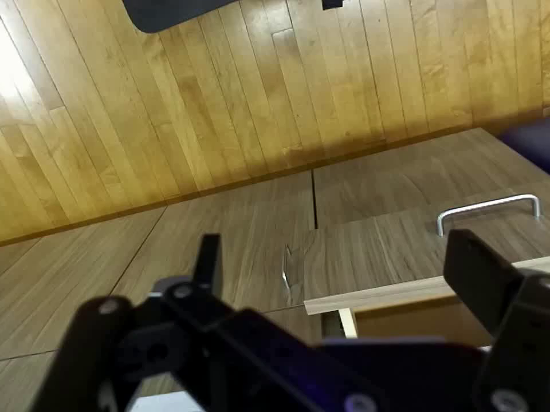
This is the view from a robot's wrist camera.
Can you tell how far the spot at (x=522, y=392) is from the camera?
~2.9 in
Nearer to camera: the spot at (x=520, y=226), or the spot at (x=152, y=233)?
the spot at (x=520, y=226)
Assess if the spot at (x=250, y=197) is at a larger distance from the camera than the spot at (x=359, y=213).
yes
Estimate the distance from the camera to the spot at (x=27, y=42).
~44.7 in
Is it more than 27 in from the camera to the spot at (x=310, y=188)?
yes
